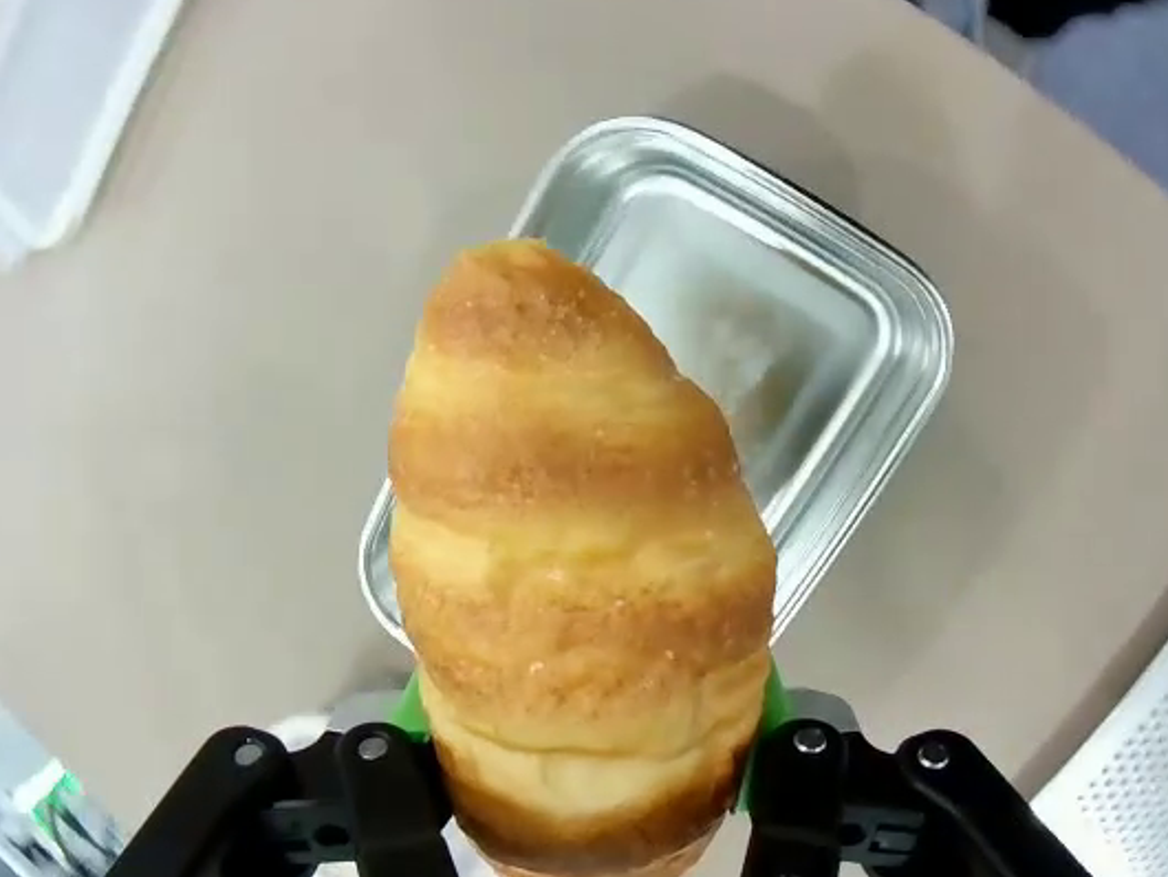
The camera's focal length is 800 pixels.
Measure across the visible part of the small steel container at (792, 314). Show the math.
Real size ≈ 12.3 cm
Edges: (630, 119), (876, 495)
Size in pixels = √((876 - 630)² + (495 - 119)²) = 449 px
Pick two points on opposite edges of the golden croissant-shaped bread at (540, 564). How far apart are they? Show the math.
Real size ≈ 4.9 cm
Edges: (399, 596), (758, 516)
Size in pixels = √((758 - 399)² + (596 - 516)²) = 368 px
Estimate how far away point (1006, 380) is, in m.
0.25
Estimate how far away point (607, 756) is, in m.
0.09
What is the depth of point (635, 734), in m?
0.09
